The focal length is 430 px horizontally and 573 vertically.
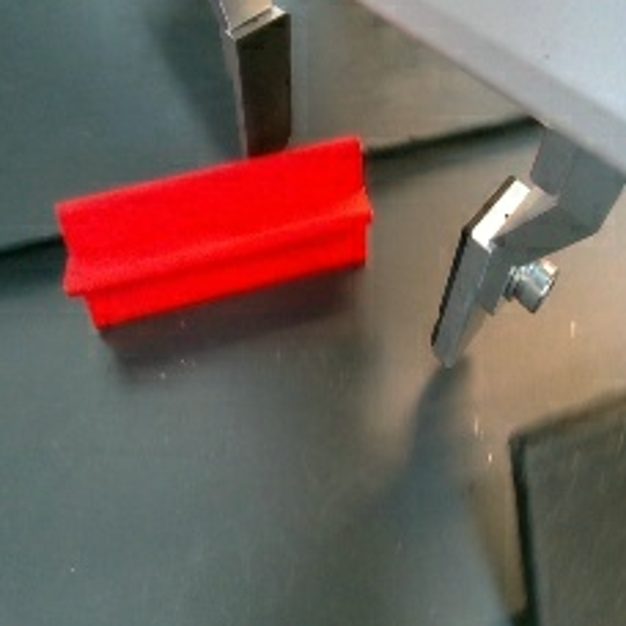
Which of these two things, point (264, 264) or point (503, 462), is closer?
point (503, 462)

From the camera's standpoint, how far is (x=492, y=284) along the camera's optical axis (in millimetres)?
103

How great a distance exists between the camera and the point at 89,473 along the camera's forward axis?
0.411ft

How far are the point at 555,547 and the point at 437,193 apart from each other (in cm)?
12.4

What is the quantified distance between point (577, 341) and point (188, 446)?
127 mm

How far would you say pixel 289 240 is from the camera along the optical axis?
0.147 meters

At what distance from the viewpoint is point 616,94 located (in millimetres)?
57

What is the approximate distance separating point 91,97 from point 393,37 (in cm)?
12.5

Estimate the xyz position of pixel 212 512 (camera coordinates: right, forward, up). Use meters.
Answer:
(-0.027, 0.117, -0.041)

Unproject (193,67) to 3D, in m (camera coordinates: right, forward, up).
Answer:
(-0.048, 0.173, 0.074)

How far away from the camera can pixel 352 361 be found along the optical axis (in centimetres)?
14.0

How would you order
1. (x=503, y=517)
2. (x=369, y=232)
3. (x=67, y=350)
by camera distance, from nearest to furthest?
(x=503, y=517), (x=67, y=350), (x=369, y=232)

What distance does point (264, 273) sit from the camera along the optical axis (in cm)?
15.7

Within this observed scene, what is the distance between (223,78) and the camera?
0.571ft

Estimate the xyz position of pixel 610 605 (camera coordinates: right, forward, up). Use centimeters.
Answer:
(6.2, 8.7, -4.5)

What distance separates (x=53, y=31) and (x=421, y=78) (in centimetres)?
14.8

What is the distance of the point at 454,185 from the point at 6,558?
0.183m

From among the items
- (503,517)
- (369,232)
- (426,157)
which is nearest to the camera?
(503,517)

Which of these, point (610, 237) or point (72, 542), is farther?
point (610, 237)

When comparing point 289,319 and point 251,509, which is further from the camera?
point 289,319

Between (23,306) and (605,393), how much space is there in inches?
7.96

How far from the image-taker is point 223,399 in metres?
0.136

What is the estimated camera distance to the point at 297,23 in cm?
17.8
